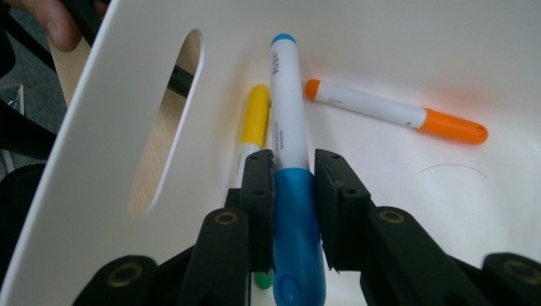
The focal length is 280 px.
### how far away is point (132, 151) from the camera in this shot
0.098 metres.

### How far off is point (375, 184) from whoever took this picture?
0.212 metres.

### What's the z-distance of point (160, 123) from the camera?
0.220 metres.

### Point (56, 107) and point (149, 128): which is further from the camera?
Point (56, 107).

